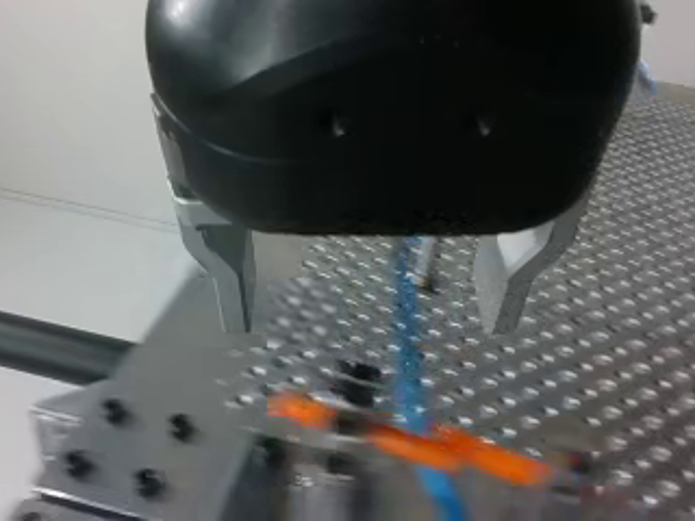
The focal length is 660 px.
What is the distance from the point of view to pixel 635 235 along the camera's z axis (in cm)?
47.9

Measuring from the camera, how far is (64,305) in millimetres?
1391

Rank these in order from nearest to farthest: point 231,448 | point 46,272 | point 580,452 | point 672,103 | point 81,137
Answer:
point 231,448 → point 580,452 → point 672,103 → point 46,272 → point 81,137

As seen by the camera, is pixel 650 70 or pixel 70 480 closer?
pixel 70 480

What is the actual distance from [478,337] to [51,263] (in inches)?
53.89

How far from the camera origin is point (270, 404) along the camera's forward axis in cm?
30.0

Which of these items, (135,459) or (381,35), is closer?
(381,35)

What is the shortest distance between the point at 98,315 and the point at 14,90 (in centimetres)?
60.1

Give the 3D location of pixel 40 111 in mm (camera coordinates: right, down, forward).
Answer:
(-731, -354, 1552)

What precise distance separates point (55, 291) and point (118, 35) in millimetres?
572

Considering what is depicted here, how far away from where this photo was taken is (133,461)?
0.265 m

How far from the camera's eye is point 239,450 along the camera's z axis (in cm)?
27.5

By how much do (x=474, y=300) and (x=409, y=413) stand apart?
10.6cm

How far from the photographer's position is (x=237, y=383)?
0.309 metres

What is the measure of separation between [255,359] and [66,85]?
1.401 metres

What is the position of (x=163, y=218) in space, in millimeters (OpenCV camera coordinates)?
(-464, -107, 1653)

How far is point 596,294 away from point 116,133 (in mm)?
1370

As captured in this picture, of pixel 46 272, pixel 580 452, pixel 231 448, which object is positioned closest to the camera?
pixel 231 448

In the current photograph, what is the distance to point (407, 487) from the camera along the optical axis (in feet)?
0.894

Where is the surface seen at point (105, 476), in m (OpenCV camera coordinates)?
(-0.096, 0.086, 0.257)

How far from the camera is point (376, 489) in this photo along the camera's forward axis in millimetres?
270

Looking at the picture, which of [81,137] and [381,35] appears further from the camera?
[81,137]

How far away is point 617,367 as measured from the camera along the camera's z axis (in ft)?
1.163
